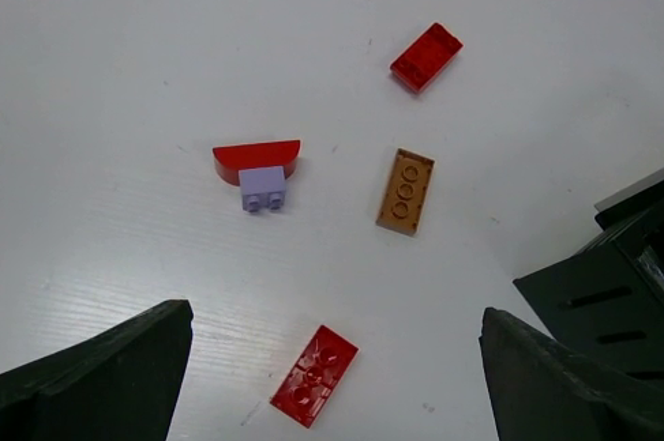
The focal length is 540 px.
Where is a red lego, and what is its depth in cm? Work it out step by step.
Pixel: (317, 373)
Endpoints: (289, 414), (340, 337)
Span in the image = √((340 - 289)² + (414 - 337)²) = 92 px
True span ≈ 6.2 cm
Depth = focal length · true span / span in the image = 540 · 6.2 / 92 = 36.4 cm
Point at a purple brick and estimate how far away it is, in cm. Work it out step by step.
Pixel: (262, 184)
Endpoints: (242, 191), (285, 187)
Span in the image = √((285 - 242)² + (191 - 187)²) = 43 px
True span ≈ 3.0 cm
Depth = focal length · true span / span in the image = 540 · 3.0 / 43 = 37.7 cm
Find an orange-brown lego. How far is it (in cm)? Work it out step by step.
Pixel: (411, 173)
Endpoints: (387, 187), (424, 197)
Span in the image = √((424 - 387)² + (197 - 187)²) = 38 px
True span ≈ 3.0 cm
Depth = focal length · true span / span in the image = 540 · 3.0 / 38 = 42.6 cm
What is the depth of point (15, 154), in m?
0.383
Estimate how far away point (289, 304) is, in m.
0.392
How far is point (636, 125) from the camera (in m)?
0.487
